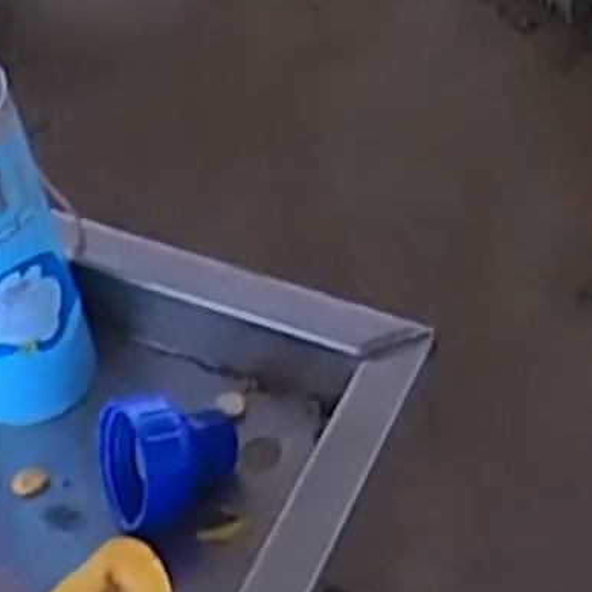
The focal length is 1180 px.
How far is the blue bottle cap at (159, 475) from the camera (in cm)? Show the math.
Edge pixels: (96, 449), (238, 449)
Physical size ≈ 6.6 cm
Apparent size = 238 − 96 = 142 px
Depth = focal length × physical size / apparent size = 1180 × 6.6 / 142 = 54.8 cm
